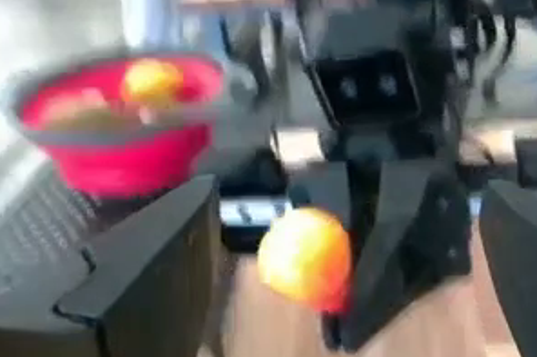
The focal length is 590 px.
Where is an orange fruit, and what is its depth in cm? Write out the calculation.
Position in the image: (305, 245)
Edge pixels: (259, 246), (351, 267)
Apparent size = sqrt((351 - 259)^2 + (267 - 246)^2) = 94 px
Actual size ≈ 3.1 cm
Distance = focal length * actual size / apparent size = 590 * 3.1 / 94 = 19.5 cm
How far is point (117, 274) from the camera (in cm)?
7.0
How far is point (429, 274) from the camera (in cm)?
24.0
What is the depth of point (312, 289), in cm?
18.3
